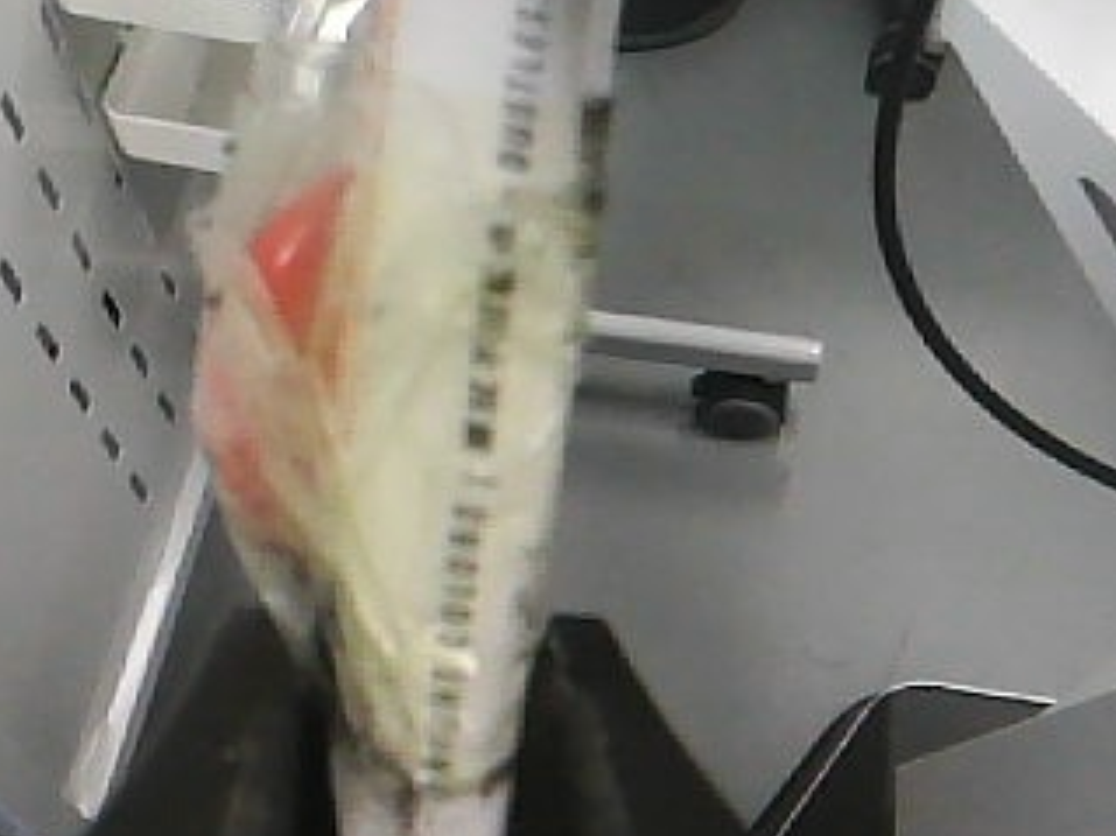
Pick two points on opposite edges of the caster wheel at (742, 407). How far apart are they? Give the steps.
Real span ≈ 6.2 cm
Opposite edges: (694, 407), (785, 407)
Apparent span = 785 - 694 = 91 px
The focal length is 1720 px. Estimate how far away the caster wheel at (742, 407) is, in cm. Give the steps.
Depth = focal length * real span / apparent span = 1720 * 6.2 / 91 = 117.2 cm
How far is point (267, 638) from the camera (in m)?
0.107
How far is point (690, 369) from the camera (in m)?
1.266
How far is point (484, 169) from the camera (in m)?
0.092
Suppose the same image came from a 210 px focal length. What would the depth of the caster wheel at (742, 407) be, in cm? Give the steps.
Depth = focal length * real span / apparent span = 210 * 6.2 / 91 = 14.3 cm
